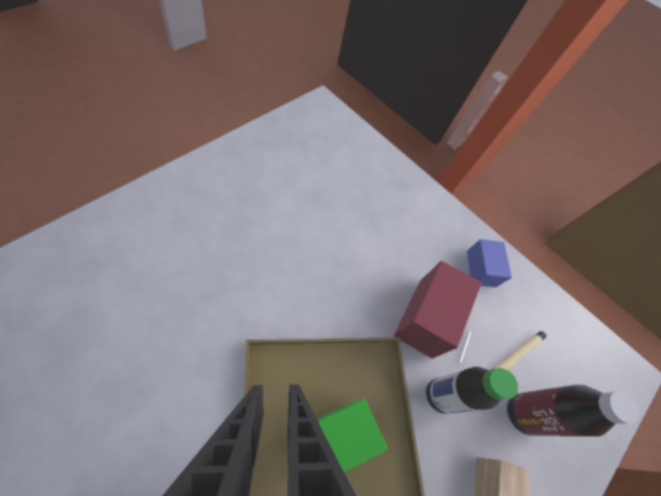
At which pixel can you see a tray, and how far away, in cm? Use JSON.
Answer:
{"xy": [327, 390], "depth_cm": 44.4}

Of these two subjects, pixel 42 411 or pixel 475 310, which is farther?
pixel 475 310

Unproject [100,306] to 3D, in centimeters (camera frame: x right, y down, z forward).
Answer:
(-31.4, 8.0, 44.2)

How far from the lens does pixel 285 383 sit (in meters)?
0.44

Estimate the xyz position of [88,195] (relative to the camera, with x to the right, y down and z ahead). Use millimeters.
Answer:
(-1093, -234, 1483)

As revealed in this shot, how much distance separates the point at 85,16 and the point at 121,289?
246.3 cm

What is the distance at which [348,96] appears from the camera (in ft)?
6.93

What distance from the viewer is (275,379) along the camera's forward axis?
438 mm

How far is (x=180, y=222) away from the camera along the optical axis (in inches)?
20.68

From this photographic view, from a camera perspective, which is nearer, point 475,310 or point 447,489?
point 447,489

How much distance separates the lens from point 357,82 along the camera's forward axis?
2.19m

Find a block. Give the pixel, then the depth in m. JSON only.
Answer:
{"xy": [353, 434], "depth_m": 0.349}

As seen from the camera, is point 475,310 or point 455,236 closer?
point 475,310

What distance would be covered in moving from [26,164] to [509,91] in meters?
2.08

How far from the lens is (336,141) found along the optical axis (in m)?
0.67

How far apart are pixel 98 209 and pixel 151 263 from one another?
0.13 metres

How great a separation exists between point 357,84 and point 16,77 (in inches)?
73.26

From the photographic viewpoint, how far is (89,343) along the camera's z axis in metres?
0.42

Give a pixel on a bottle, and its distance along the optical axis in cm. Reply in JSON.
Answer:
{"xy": [471, 390], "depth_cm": 37.8}

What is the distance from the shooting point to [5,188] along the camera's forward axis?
1.43 metres

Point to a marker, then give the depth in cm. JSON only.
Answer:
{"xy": [522, 351], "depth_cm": 51.4}
